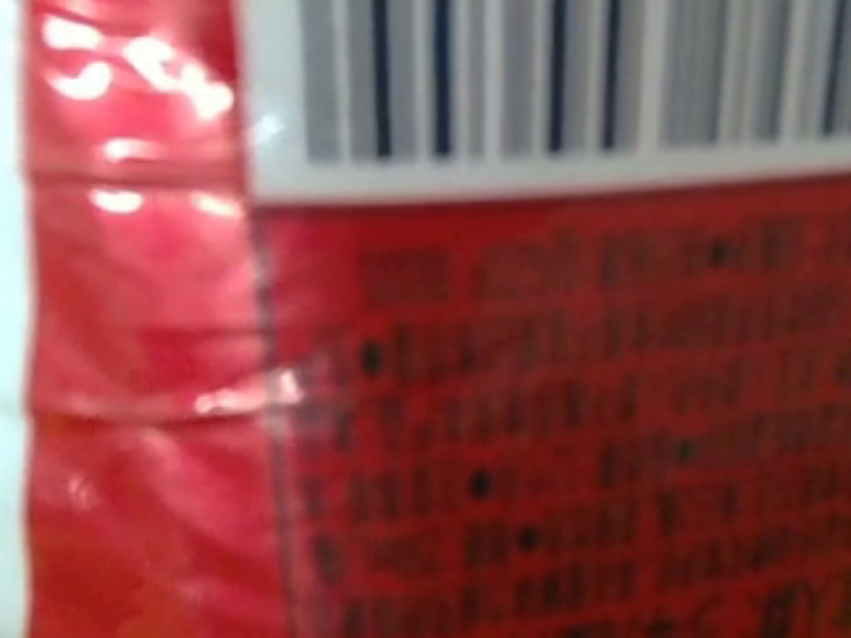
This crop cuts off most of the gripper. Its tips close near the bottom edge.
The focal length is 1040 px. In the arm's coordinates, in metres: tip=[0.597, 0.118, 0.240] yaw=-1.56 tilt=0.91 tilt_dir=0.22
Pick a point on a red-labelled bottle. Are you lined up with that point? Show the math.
Red-labelled bottle: at (545, 458)
Spot straight below the gripper: (474, 621)
Gap right in the picture ≈ 0.017 m
Gap up in the picture ≈ 0.004 m
Picture right, in the arm's axes = (cos(yaw), sin(yaw)) = (cos(-1.56), sin(-1.56)) = (0.011, -1.000)
Picture up, in the arm's axes = (-sin(yaw), cos(yaw)) = (1.000, 0.011)
Move = gap right × picture right + gap up × picture up = 0.017 × (0.011, -1.000) + 0.004 × (1.000, 0.011) = (0.004, -0.017) m
New position = tip + move = (0.597, 0.118) + (0.004, -0.017) = (0.601, 0.101) m
Distance to move = √(0.004² + (-0.017)²) = 0.017 m
Lined up (within 0.02 m)? 0.017 < 0.02, so yes
